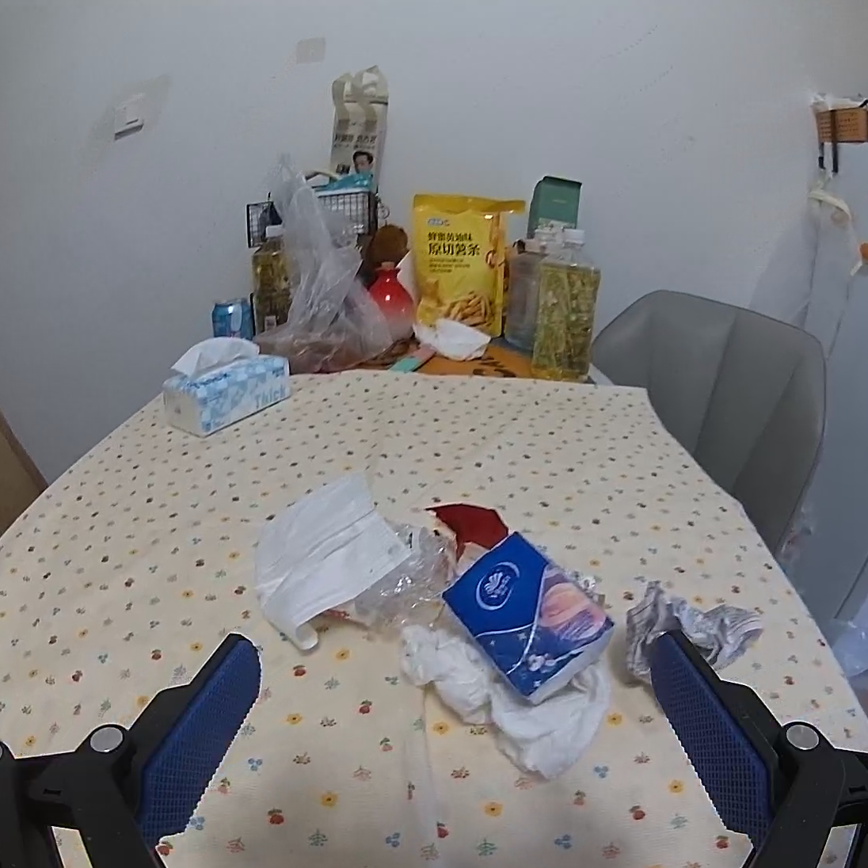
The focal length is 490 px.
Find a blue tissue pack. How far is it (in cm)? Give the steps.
Pixel: (538, 627)
Edges: (485, 653), (571, 580)
Size in pixels = √((571 − 485)² + (653 − 580)²) = 113 px
Physical size ≈ 5.3 cm
Distance from the camera = focal length × physical size ÷ size in pixels = 490 × 5.3 ÷ 113 = 23.0 cm
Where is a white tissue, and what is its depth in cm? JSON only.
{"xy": [213, 352], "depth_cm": 50.1}
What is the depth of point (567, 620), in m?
0.211
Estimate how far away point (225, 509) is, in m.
0.368
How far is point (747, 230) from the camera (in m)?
0.922
